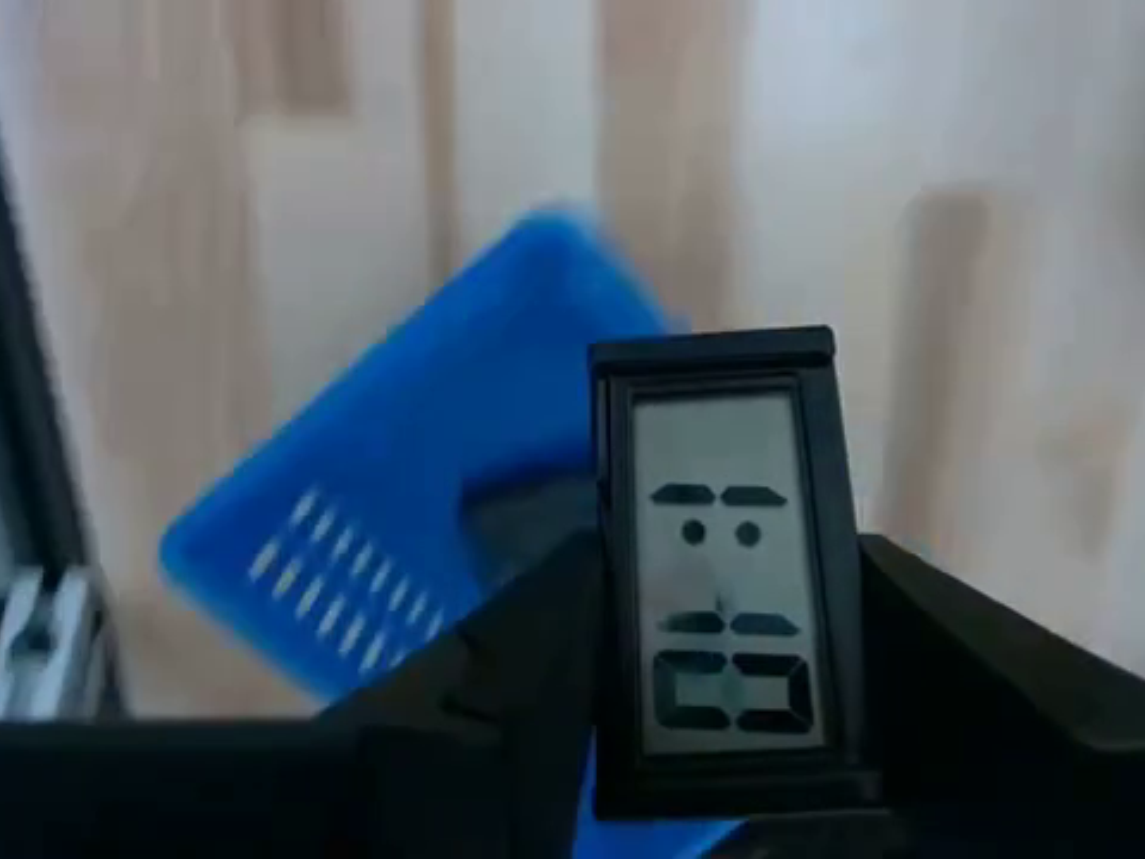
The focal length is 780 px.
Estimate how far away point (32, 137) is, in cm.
18.2
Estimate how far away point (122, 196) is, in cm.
18.9
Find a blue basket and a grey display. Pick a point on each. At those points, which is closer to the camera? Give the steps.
Blue basket: pixel (323, 552), depth ≈ 20.1 cm
Grey display: pixel (731, 678), depth ≈ 9.0 cm
Compare the depths: 9.0 < 20.1
Closer to the camera: grey display
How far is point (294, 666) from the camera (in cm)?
17.4
